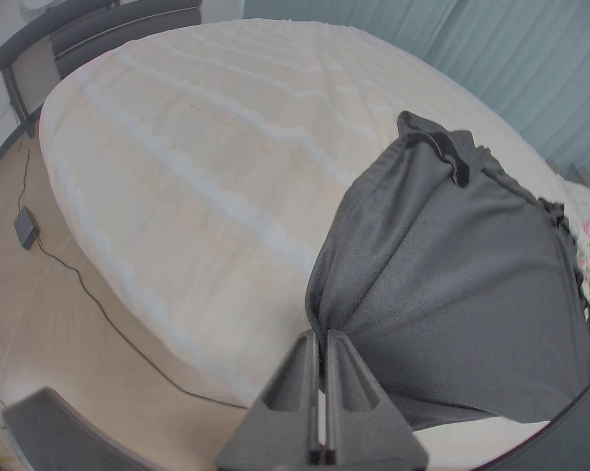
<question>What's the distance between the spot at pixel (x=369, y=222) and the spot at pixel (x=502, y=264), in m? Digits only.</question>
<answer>0.151</answer>
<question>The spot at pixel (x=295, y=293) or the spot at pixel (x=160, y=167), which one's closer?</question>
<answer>spot at pixel (x=295, y=293)</answer>
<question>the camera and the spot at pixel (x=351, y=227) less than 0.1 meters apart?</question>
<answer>no</answer>
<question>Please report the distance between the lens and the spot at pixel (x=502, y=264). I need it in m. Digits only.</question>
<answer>0.126</answer>
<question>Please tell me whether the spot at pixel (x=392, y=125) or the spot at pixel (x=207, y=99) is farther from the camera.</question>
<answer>spot at pixel (x=392, y=125)</answer>
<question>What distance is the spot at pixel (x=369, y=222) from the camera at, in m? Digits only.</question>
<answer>0.127</answer>
